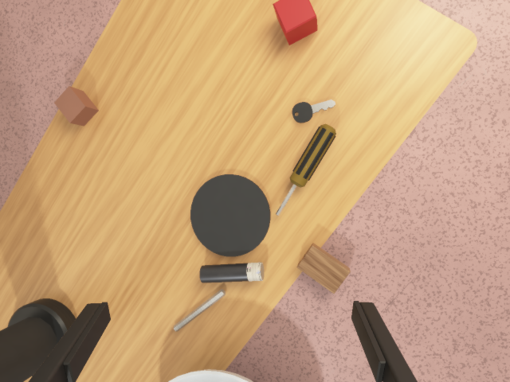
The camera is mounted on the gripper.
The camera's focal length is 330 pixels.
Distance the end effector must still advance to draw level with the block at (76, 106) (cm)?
The block at (76, 106): 25.4 centimeters.

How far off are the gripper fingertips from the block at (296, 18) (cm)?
It measures 26.3 centimeters.

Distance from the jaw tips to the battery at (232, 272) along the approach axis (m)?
Around 0.166 meters to go.

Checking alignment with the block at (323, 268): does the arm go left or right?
Right for the block at (323, 268).

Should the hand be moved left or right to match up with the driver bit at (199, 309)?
Confirmed: left.

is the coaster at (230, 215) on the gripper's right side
no

